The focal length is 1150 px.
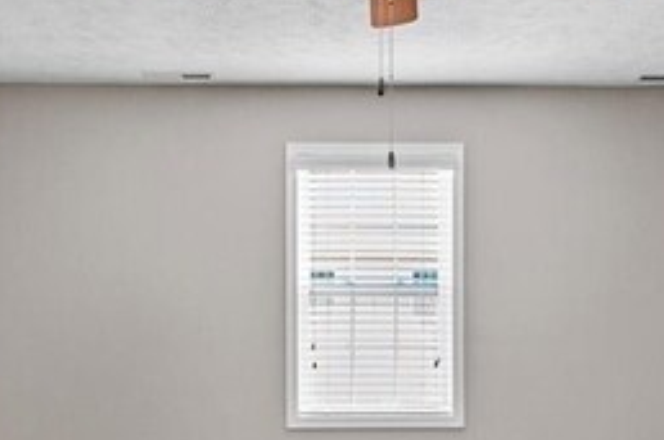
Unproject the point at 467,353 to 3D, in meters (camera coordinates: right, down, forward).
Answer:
(0.72, 0.71, 6.02)

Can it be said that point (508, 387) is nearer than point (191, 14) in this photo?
No

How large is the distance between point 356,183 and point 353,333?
0.79 m

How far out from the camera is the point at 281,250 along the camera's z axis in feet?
19.9

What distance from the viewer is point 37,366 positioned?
6.07 metres

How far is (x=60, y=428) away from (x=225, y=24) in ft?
7.95

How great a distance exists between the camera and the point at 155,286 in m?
6.09

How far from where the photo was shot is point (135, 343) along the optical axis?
6.06m

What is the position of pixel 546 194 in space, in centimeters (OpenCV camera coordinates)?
(115, -13, 610)

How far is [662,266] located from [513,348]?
910 mm

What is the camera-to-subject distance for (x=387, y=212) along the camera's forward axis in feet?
20.1

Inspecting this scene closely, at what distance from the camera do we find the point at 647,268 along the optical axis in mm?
6045

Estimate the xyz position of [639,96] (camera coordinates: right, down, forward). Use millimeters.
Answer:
(1643, -656, 6132)

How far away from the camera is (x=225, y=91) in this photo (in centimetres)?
615

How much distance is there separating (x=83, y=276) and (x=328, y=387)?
1.41 metres

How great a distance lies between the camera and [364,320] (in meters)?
6.06

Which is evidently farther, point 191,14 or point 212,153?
point 212,153

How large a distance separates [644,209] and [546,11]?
1797mm

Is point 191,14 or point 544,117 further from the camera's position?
point 544,117

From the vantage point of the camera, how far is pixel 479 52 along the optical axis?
536 centimetres

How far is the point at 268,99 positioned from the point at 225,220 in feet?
2.23
